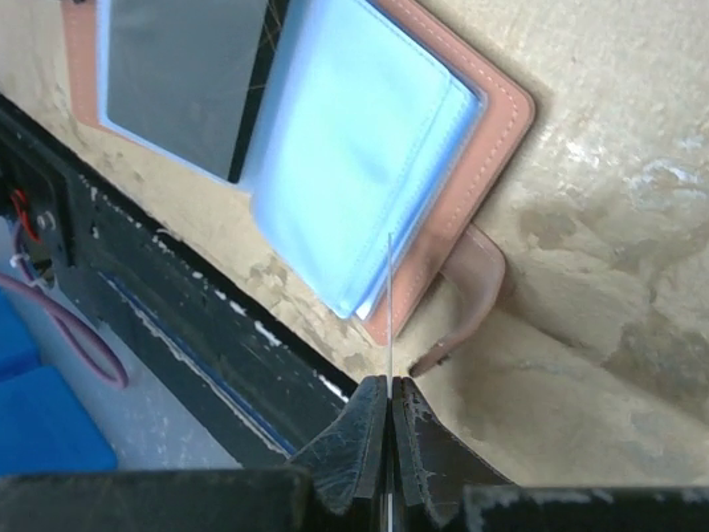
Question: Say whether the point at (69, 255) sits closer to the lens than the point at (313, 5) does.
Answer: No

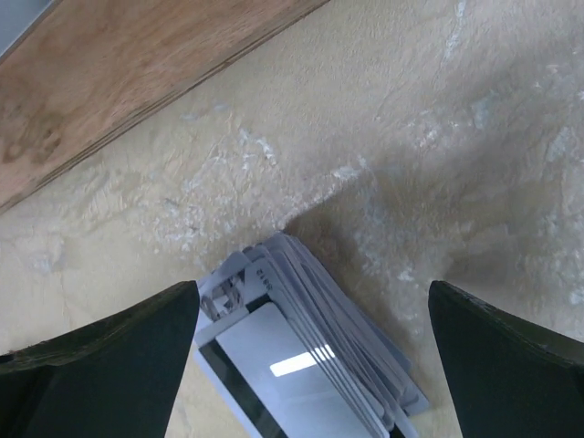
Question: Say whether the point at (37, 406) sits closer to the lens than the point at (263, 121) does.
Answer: Yes

